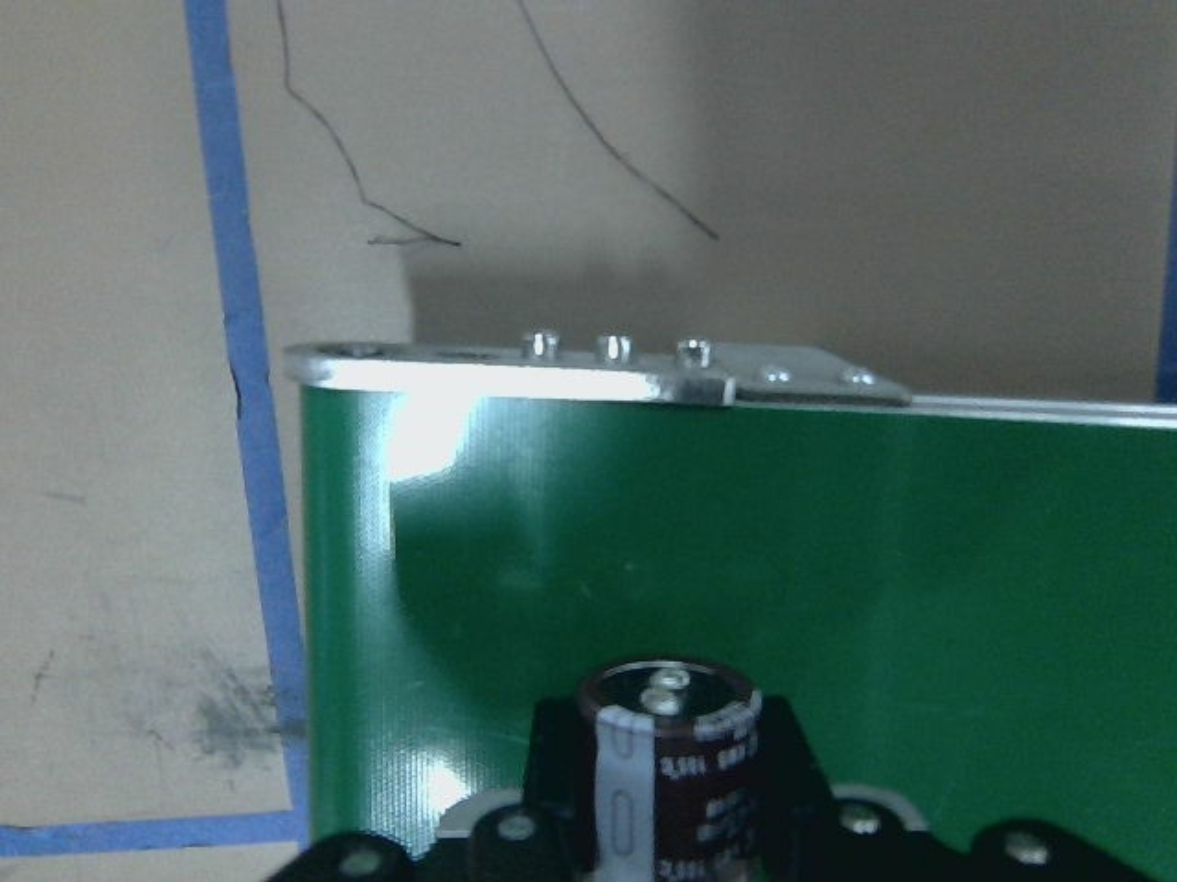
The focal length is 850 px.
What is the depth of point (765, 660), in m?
0.166
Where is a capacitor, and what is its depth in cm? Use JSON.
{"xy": [668, 781], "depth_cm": 13.1}
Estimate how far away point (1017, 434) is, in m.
0.158
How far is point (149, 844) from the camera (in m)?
0.251
